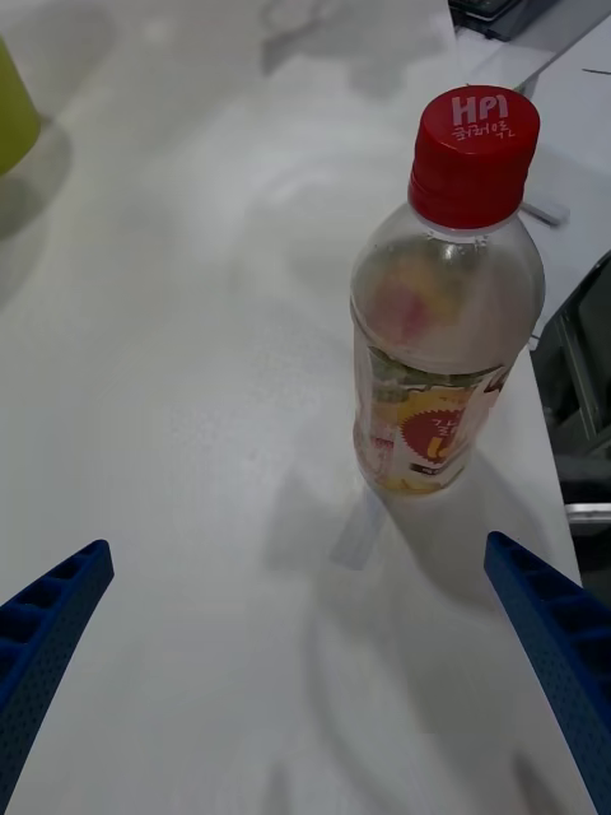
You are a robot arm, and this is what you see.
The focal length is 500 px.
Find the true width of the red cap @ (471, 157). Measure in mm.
about 29 mm
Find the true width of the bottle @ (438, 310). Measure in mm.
about 63 mm
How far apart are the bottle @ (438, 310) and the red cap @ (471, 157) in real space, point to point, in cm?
about 4.8 cm
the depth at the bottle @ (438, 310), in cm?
about 15.8 cm
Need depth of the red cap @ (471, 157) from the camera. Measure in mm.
about 120 mm
